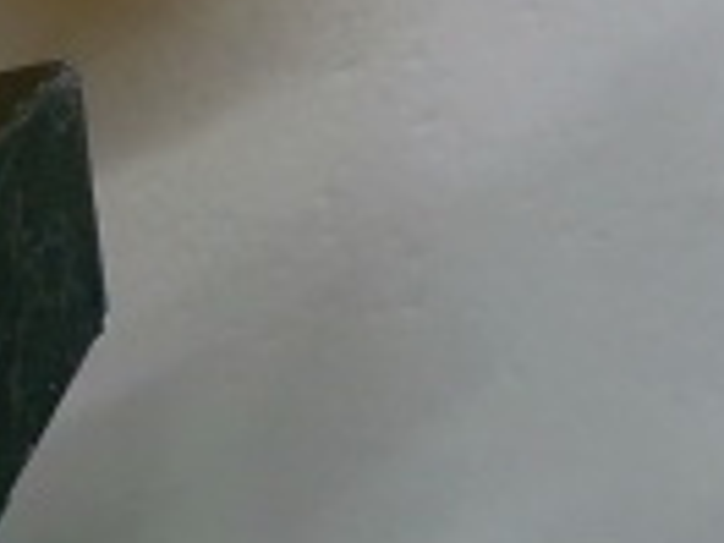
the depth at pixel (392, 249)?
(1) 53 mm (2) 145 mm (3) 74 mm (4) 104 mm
2

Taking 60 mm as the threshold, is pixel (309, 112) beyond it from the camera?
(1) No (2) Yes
2

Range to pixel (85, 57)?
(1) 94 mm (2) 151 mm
2

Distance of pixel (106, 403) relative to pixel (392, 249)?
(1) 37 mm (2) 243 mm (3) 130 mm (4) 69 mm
1

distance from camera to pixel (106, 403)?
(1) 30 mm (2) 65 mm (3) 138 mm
3

